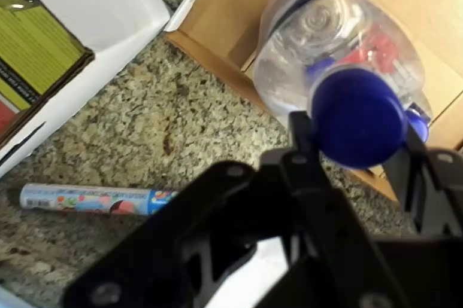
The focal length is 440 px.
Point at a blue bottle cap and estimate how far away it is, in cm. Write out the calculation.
Location: (359, 120)
Edge pixels: (341, 70), (373, 165)
Size in the image = √((373 - 341)² + (165 - 70)²) = 100 px
Physical size ≈ 3.5 cm
Depth = focal length × physical size / size in the image = 440 × 3.5 / 100 = 15.4 cm
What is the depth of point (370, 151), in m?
0.14
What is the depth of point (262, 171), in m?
0.13
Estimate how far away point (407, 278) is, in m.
0.09
